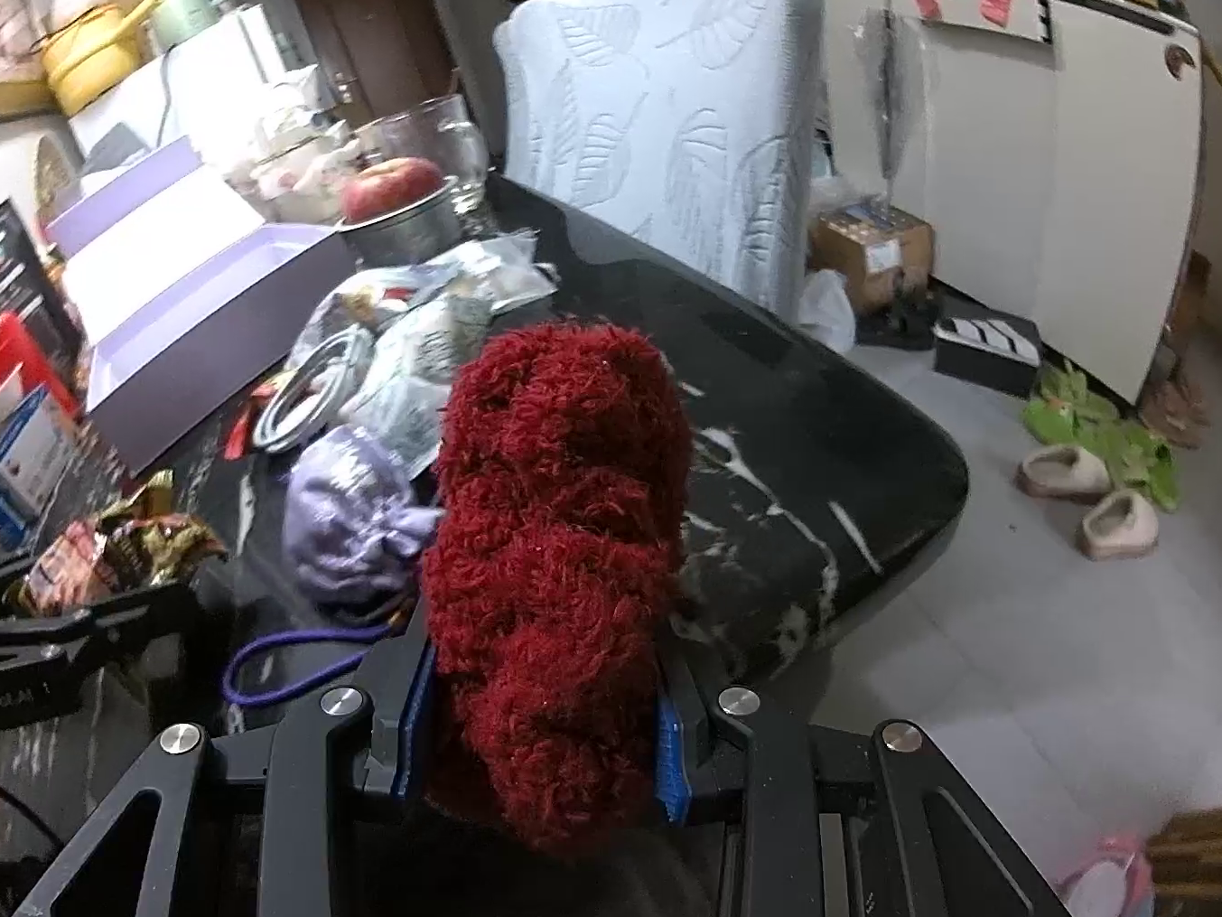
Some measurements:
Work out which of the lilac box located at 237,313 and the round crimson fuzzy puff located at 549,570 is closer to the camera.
That would be the round crimson fuzzy puff.

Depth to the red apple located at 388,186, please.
The camera is 34.3cm from the red apple located at 388,186.

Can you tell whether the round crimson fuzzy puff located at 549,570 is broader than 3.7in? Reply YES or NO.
NO.

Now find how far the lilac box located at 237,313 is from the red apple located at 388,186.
Around 13.4cm.

